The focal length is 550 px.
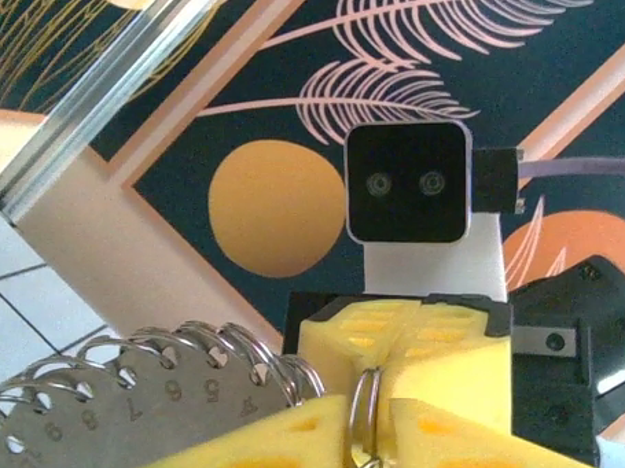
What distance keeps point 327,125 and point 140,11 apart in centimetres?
25.5

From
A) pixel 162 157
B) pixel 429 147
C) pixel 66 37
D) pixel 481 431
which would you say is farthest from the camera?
pixel 162 157

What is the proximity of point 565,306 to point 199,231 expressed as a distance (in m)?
0.554

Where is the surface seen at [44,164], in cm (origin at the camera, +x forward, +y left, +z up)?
(70.7, 33.4, 8.8)

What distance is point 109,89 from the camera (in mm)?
679

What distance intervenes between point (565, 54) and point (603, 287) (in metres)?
0.492

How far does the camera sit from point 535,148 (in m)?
0.642

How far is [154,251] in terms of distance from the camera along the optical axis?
0.731 meters

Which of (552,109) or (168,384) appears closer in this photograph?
(168,384)

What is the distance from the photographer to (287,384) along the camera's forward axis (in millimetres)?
112

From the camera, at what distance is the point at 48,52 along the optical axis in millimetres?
585

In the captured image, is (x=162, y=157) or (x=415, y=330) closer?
(x=415, y=330)

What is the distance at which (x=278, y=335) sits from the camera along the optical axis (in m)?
0.726

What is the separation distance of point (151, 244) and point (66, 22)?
284mm

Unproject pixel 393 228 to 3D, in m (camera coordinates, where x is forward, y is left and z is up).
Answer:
(0.184, -0.028, 0.002)

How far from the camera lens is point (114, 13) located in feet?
2.014

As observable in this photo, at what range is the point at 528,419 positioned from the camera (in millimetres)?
161
